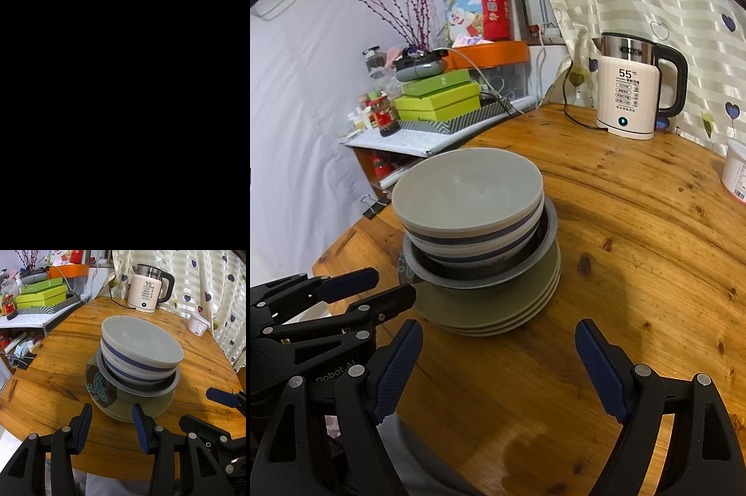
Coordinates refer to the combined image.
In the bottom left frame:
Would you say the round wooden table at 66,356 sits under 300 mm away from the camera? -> yep
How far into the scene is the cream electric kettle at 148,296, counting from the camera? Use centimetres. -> Looks like 43.4 cm.
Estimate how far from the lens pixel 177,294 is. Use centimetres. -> 55.1 cm or so.
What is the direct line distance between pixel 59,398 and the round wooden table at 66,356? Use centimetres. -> The distance is about 10.1 cm.
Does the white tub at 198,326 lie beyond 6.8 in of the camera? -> yep
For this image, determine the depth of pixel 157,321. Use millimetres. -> That's 441 mm.
